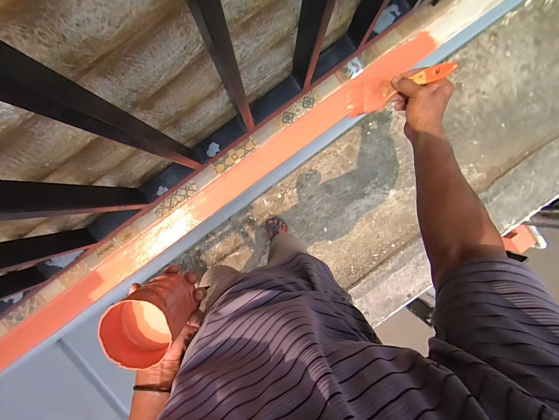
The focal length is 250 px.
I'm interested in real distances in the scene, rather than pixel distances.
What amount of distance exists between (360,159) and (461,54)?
2.547 ft

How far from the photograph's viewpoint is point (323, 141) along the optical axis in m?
1.33

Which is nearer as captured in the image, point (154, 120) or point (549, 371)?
point (549, 371)

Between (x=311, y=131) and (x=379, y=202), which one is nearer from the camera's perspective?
(x=311, y=131)

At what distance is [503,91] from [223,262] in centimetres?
181.2

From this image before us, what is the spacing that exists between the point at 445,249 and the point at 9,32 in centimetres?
49.9

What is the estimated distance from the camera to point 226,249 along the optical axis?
1387mm

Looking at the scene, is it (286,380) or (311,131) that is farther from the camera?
(311,131)

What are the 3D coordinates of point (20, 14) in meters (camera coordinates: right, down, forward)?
(-0.162, -0.122, 0.155)

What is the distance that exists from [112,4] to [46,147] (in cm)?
16.0

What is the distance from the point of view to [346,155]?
136.1 cm

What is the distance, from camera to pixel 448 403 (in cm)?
17.8

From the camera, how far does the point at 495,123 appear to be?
4.555ft

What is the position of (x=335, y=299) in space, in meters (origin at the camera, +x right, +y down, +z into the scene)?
(0.097, 0.157, 0.434)

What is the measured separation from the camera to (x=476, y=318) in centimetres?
24.0

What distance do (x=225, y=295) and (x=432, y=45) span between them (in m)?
0.69

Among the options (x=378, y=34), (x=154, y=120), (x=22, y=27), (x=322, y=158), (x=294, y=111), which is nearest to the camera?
(x=22, y=27)

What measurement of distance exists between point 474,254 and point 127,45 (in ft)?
1.54

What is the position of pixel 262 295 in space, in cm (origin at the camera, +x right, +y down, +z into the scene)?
(-2.6, 13.3, 38.5)

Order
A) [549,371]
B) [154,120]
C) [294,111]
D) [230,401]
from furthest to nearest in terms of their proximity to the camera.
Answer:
[294,111], [154,120], [230,401], [549,371]

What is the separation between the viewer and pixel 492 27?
133.7cm

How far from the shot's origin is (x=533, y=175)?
141.0 centimetres

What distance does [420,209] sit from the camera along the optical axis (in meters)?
0.43
